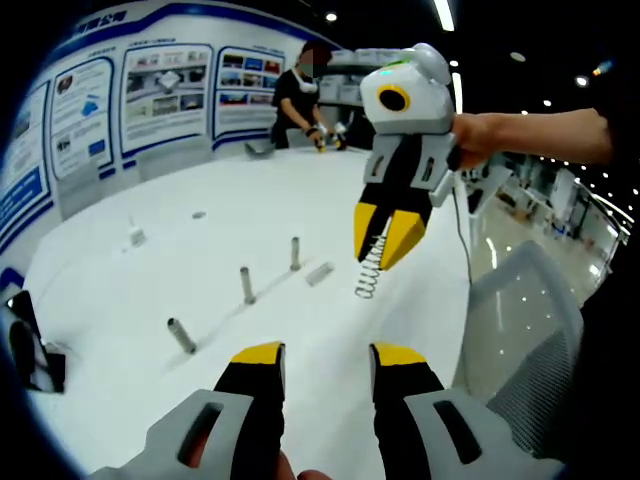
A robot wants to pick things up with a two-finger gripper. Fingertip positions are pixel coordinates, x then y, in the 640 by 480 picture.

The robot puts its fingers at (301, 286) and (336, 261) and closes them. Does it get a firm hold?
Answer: Yes

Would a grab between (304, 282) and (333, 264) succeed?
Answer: Yes

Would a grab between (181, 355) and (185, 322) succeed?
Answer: Yes

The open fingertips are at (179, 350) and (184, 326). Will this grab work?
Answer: Yes

